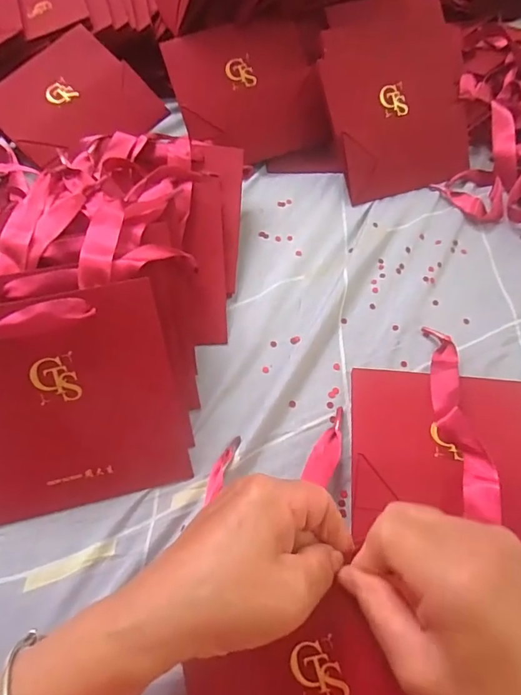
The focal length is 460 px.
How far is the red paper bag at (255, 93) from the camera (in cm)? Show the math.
Edges: (175, 93), (324, 93)
Actual span ~ 15.3 cm
Span in the image = 324 - 175 = 149 px
Depth = focal length * actual span / span in the image = 460 * 15.3 / 149 = 47.2 cm
